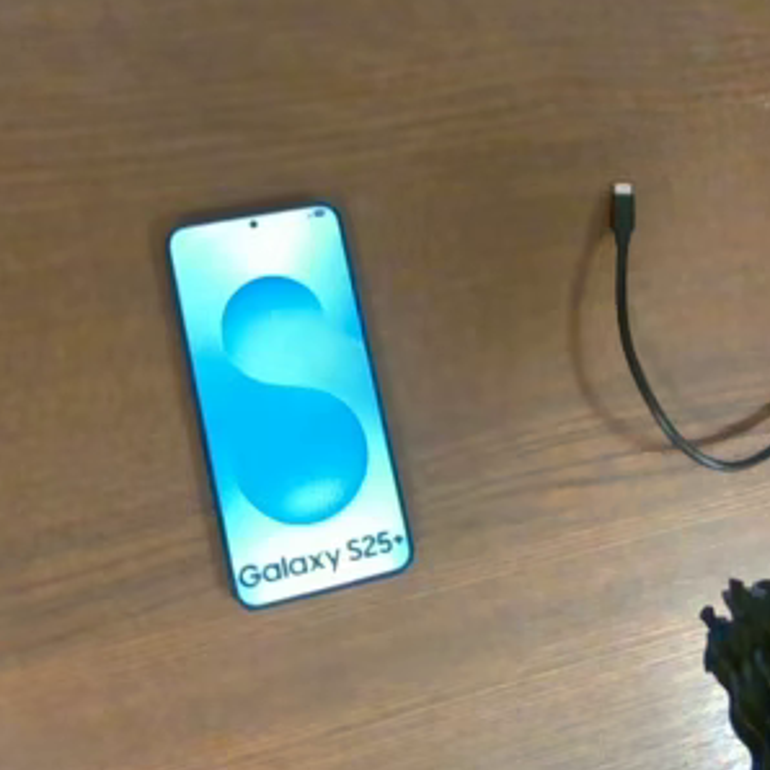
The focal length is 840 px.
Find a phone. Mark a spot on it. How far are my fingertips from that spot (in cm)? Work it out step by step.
Where the fingertips would meet: at (344, 618), depth ~ 9.5 cm
Phone: at (295, 440), depth ~ 34.5 cm
Forward = object depth - fingertip depth = 34.5 - 9.5 = 25.0 cm
Right of the fingertips ~ -2.3 cm
Down from the fingertips ~ 1.5 cm
Straight-line distance = sqrt(forward**2 + right**2 + down**2) = sqrt(25.0**2 + (-2.3)**2 + 1.5**2) = 25.2 cm
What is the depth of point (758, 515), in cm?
39.0
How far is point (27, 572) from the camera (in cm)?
32.3
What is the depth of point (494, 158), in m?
0.392
